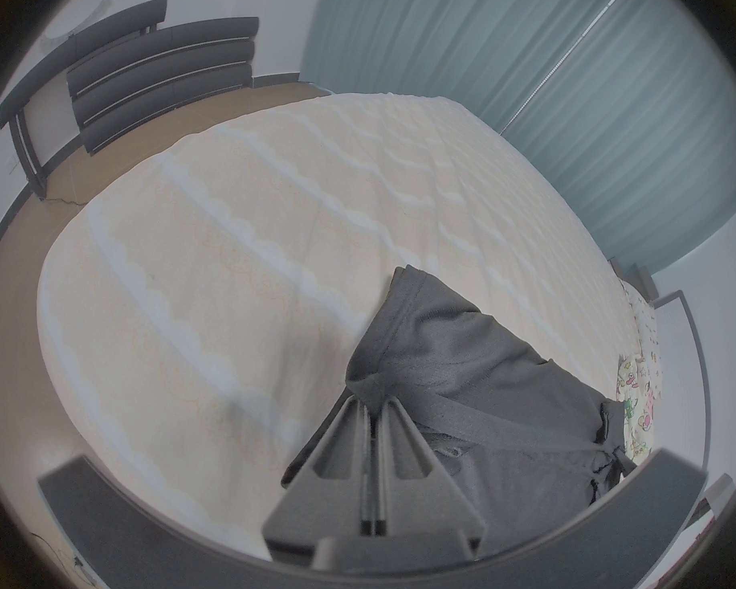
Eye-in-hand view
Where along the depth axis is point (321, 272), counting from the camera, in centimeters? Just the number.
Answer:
14.4
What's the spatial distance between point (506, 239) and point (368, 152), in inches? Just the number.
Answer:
9.0
